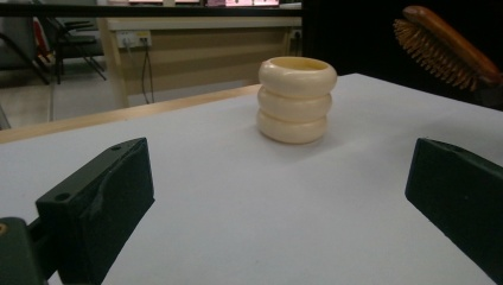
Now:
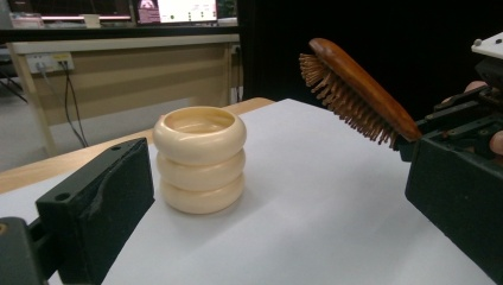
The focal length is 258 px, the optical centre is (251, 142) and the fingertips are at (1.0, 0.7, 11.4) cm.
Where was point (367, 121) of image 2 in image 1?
[451, 65]
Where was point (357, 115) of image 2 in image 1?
[442, 60]
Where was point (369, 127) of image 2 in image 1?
[452, 70]
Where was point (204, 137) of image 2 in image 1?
[304, 73]
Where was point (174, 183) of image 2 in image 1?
[273, 113]
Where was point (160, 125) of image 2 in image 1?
[268, 63]
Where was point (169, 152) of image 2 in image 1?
[273, 85]
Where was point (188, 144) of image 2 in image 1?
[290, 78]
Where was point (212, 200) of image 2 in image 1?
[302, 131]
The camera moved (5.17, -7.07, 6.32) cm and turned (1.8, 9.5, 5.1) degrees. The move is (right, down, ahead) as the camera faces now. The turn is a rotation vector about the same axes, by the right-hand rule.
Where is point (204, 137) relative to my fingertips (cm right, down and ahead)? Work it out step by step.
Match in image 1: (304, 73)
Lens distortion: small
With the camera's turn undone = (304, 73) rotated by (-1.8, -9.5, -5.1) degrees = (255, 80)
Disparity in y = 80 − 137 = -57 px
Pixels from centre = 80 − 142 = -62 px
Depth = (focal length × move down − pixels from centre × move ahead) ÷ disparity = (258 × (-7.07) − (-62) × 6.32) ÷ (-57) = (-1824.06 − (-391.84)) ÷ (-57) = -1432.22 ÷ (-57) = 25.1 cm
Right of the camera = (x − centre x) × depth ÷ focal length = (204 − 251) × 25.1 ÷ 258 = -4.6 cm
Down from the camera = (y − centre y) × depth ÷ focal length = (137 − 142) × 25.1 ÷ 258 = -0.5 cm
Offset = (right, down, depth) − fingertips = (-4.6, -0.5, 25.1) − (1.0, 0.7, 11.4) = (-5.6, -1.2, 13.7) cm
Between the fingers? no
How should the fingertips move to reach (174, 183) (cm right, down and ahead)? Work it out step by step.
Match in image 1: (273, 113)
Lens distortion: small
With the camera's turn undone = (273, 113) rotated by (-1.8, -9.5, -5.1) degrees = (228, 121)
Disparity in y = 121 − 183 = -62 px
Pixels from centre = 121 − 142 = -21 px
Depth = (focal length × move down − pixels from centre × move ahead) ÷ disparity = (258 × (-7.07) − (-21) × 6.32) ÷ (-62) = (-1824.06 − (-132.72)) ÷ (-62) = -1691.34 ÷ (-62) = 27.3 cm
Right of the camera = (x − centre x) × depth ÷ focal length = (174 − 251) × 27.3 ÷ 258 = -8.1 cm
Down from the camera = (y − centre y) × depth ÷ focal length = (183 − 142) × 27.3 ÷ 258 = 4.3 cm
Offset = (right, down, depth) − fingertips = (-8.1, 4.3, 27.3) − (1.0, 0.7, 11.4) = (-9.1, 3.6, 15.9) cm
Between the fingers? no
